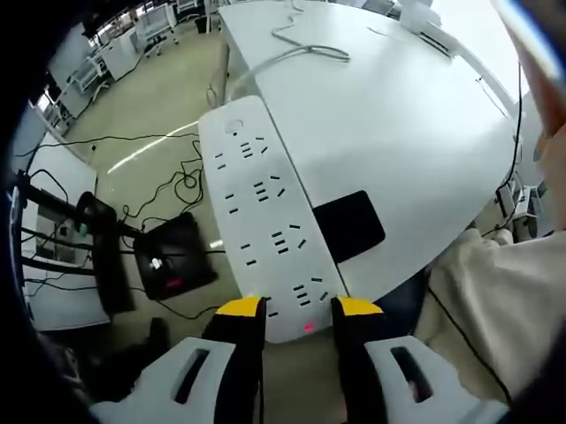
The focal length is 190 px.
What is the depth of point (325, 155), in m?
0.172
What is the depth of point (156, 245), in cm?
73.6
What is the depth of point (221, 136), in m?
0.155
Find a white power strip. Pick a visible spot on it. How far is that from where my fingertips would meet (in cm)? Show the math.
Where the fingertips would meet: pixel (292, 282), depth ≈ 12.4 cm
White power strip: pixel (279, 260), depth ≈ 12.9 cm
Forward = object depth − fingertip depth = 12.9 − 12.4 = 0.5 cm
Right of the fingertips ≈ -0.9 cm
Down from the fingertips ≈ -1.6 cm
Total distance = √(forward² + right² + down²) = √(0.5² + (-0.9)² + (-1.6)²) = 1.9 cm
